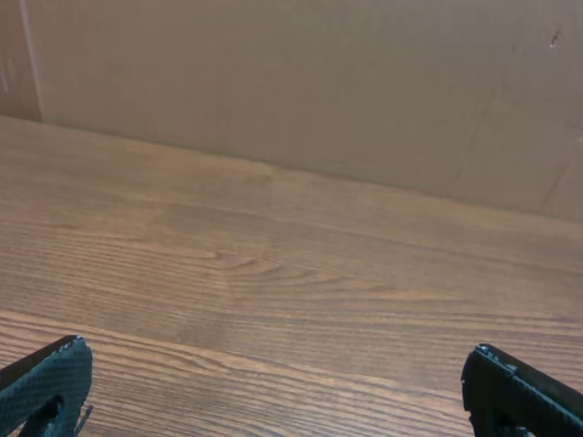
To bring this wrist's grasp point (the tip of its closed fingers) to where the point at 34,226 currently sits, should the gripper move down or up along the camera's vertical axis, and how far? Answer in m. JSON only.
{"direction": "up", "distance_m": 0.026}

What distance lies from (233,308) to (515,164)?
489mm

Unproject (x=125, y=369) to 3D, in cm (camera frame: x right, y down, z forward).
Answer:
(-11.6, 10.6, 27.1)

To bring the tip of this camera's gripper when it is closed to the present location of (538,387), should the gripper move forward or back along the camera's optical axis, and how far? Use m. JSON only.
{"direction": "back", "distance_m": 0.023}

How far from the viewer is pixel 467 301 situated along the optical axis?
406mm

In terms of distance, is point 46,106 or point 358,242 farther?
point 46,106

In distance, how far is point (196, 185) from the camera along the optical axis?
52.6cm

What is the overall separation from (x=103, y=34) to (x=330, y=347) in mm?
532

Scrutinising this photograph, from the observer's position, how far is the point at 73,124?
631 millimetres

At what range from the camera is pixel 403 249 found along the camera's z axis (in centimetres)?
47.2

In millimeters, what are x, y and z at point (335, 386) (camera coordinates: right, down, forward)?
(32, 124, 290)

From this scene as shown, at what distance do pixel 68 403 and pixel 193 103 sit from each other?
22.15 inches

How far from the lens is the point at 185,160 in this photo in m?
0.59

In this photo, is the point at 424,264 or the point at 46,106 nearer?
the point at 424,264

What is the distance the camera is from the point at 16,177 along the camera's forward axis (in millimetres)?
467

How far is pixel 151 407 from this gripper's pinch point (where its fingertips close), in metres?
0.20

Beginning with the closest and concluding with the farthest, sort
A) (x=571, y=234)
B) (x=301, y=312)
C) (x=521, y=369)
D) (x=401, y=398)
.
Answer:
1. (x=521, y=369)
2. (x=401, y=398)
3. (x=301, y=312)
4. (x=571, y=234)

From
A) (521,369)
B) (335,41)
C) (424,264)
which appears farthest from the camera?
(335,41)

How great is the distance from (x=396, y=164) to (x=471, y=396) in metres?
0.55

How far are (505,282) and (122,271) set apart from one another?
1.342 ft

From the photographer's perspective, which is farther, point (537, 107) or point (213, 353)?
point (537, 107)

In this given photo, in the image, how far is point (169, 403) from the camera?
0.839 feet

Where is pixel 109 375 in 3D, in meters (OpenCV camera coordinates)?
(-0.125, 0.108, 0.265)

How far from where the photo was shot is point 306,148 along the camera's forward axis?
61.3 centimetres

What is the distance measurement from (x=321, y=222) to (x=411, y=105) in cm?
22.5

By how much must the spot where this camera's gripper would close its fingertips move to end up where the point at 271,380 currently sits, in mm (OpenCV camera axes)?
(-11, 84, 190)

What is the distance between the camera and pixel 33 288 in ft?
1.05
